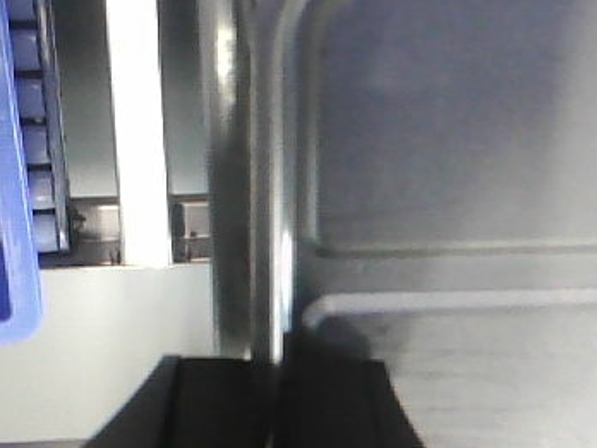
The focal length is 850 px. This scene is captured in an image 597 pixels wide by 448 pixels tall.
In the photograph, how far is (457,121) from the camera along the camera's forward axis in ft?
0.361

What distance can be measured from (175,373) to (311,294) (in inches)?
0.84

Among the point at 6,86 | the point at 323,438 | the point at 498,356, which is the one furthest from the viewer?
the point at 6,86

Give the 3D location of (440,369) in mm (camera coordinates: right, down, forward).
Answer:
(20, 21, 124)

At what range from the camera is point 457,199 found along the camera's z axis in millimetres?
114

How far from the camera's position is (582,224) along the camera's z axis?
4.66 inches

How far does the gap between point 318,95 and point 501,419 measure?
0.059 meters

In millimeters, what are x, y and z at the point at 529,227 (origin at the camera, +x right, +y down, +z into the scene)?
(31, 0, 117)

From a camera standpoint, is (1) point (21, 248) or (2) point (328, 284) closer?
(2) point (328, 284)

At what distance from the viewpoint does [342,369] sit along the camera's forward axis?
10.6 cm

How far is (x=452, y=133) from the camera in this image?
0.363 feet

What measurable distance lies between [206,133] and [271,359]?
0.031m

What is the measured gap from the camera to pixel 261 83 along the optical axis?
3.94 inches

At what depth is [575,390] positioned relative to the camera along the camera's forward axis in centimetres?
13.0

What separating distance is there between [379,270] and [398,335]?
0.011 meters

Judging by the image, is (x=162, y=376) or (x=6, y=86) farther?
(x=6, y=86)

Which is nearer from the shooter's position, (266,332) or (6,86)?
(266,332)

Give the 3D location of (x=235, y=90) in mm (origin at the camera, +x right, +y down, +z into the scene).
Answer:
(-8, -16, 104)

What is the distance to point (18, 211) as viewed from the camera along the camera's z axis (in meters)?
0.530

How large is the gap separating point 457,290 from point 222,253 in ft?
0.109

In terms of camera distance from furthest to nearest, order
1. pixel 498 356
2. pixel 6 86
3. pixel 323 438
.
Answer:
1. pixel 6 86
2. pixel 498 356
3. pixel 323 438

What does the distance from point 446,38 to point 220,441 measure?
0.181ft

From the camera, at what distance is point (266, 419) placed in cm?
9.9
